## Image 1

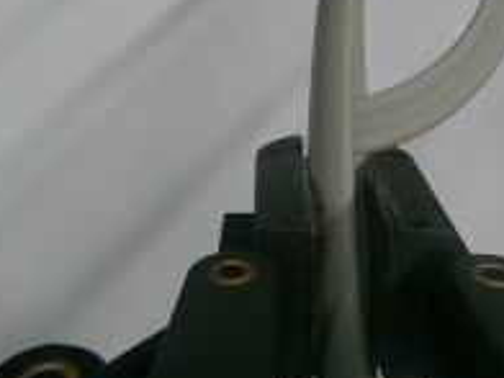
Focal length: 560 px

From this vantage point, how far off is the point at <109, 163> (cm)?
Roughly 30.1 cm.
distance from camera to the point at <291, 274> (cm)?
Roughly 7.7 cm from the viewpoint.
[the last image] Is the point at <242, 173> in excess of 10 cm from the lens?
yes
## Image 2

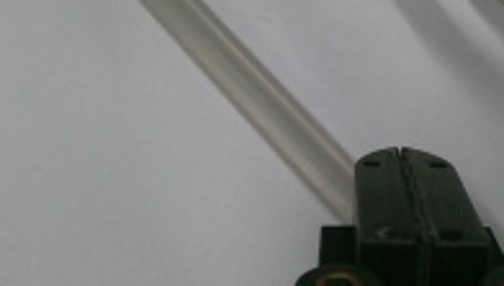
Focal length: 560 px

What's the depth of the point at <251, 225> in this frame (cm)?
12.5 cm or so.
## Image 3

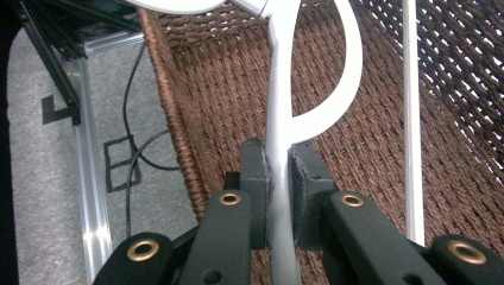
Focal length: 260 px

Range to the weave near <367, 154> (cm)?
The weave near <367, 154> sits about 25.9 cm away.
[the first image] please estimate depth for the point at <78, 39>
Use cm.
Roughly 33.0 cm from the viewpoint.
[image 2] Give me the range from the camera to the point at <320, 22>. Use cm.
13.9 cm from the camera.
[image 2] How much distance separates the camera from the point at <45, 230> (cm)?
13.6 cm, roughly.
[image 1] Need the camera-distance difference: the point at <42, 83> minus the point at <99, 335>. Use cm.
The point at <42, 83> sits 5.0 cm further back.
